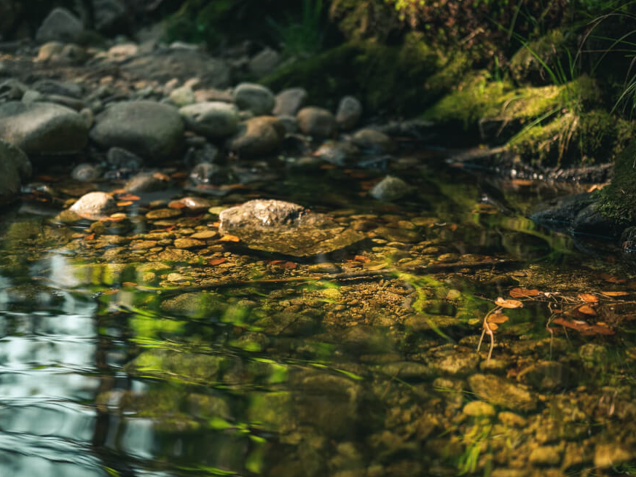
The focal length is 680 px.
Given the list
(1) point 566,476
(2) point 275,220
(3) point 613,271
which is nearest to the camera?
(1) point 566,476

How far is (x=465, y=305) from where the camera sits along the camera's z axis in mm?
2671

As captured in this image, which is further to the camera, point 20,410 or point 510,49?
point 510,49

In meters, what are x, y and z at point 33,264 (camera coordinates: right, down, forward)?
(-1.32, 0.12, 3.07)

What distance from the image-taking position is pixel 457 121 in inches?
227

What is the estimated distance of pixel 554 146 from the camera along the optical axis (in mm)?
4853

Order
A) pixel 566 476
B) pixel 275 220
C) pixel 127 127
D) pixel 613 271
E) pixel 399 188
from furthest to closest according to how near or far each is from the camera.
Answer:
1. pixel 127 127
2. pixel 399 188
3. pixel 275 220
4. pixel 613 271
5. pixel 566 476

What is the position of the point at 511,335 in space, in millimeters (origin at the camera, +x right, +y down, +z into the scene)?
(683, 343, 2418)

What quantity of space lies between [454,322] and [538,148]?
279cm

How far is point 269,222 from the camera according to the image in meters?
3.66

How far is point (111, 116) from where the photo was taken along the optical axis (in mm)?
5265

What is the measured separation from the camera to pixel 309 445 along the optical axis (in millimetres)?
1807

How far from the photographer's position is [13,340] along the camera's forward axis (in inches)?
91.4

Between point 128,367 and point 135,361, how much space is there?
0.14 ft

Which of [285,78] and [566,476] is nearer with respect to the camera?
[566,476]

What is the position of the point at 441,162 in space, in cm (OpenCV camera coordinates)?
(98, -60, 545)

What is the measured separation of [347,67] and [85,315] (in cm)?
476

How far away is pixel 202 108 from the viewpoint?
220 inches

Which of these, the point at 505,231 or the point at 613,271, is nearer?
the point at 613,271

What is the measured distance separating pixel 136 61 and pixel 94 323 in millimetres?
5380

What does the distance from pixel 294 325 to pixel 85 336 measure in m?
0.75

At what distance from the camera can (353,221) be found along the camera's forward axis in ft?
12.5

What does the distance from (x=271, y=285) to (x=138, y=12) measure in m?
7.64
